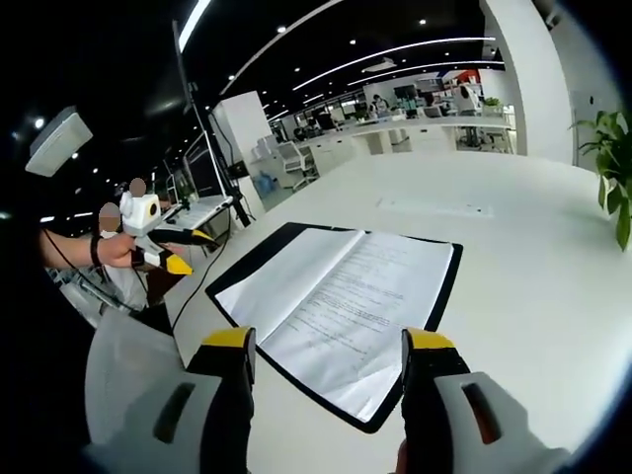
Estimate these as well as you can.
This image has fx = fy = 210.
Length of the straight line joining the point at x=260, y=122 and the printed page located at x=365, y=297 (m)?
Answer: About 4.98 m.
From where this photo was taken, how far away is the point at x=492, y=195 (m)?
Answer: About 0.40 m.
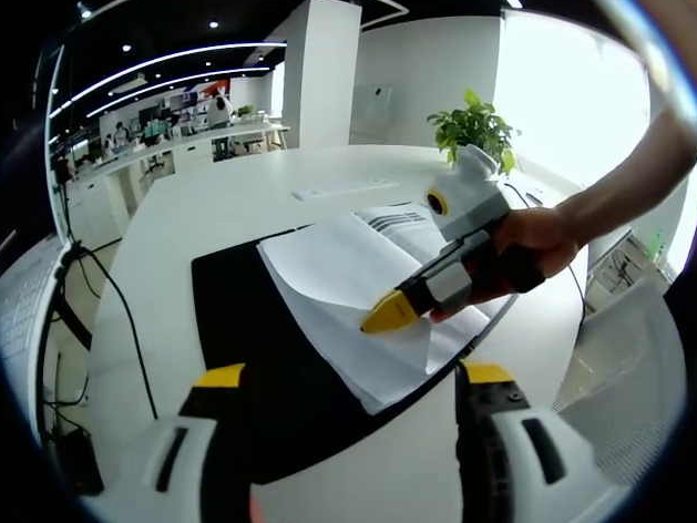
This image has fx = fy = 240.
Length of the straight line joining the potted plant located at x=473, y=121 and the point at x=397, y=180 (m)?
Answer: About 0.45 m.
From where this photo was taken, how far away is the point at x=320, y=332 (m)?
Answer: About 0.23 m.
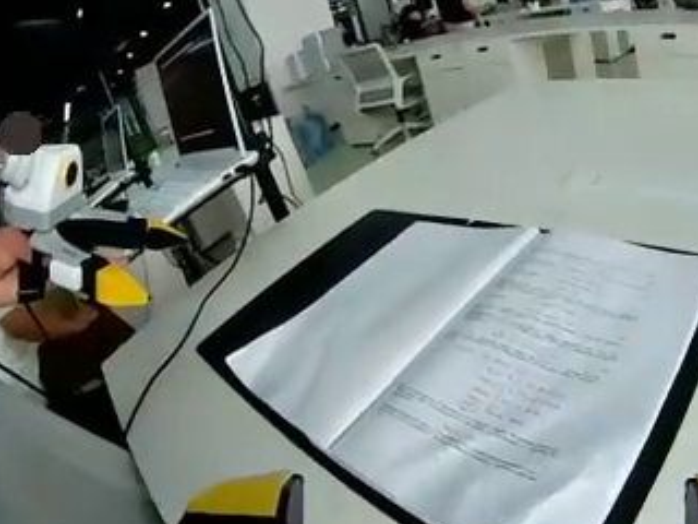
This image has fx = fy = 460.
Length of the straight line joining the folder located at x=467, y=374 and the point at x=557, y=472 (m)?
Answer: About 0.11 m.
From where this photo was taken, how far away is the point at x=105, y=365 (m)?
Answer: About 0.62 m.
